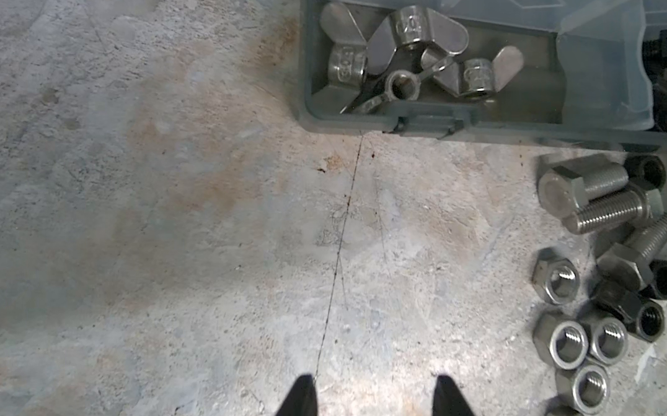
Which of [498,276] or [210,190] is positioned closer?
[210,190]

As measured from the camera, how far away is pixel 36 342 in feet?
0.602

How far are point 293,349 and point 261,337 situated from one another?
0.050 ft

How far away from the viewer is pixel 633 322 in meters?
0.225

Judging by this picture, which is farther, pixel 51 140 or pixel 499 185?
pixel 499 185

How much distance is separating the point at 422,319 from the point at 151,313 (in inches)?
4.82

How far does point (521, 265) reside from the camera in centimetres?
22.3

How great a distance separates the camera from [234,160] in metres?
0.195

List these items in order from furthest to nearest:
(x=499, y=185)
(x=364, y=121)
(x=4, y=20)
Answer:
(x=499, y=185), (x=4, y=20), (x=364, y=121)

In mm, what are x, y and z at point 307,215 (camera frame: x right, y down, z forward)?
(-11, 2, 201)

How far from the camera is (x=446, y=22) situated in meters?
0.193

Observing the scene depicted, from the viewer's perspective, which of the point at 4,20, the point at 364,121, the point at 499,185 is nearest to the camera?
the point at 364,121

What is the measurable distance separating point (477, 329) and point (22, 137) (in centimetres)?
22.1

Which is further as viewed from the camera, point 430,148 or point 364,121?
point 430,148

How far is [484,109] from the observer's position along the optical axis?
8.49 inches

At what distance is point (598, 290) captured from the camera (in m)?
0.223

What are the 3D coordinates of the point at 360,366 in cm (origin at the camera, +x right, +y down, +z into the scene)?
(1.4, 6.9, 20.7)

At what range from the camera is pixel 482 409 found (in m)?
0.219

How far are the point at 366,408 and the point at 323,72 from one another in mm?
150

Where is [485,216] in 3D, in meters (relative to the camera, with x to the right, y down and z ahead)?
(0.081, 0.004, 0.219)

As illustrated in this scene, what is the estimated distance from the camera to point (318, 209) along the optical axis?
20.2 centimetres

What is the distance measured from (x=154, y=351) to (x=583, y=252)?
22.2 centimetres

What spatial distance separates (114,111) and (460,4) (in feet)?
0.544
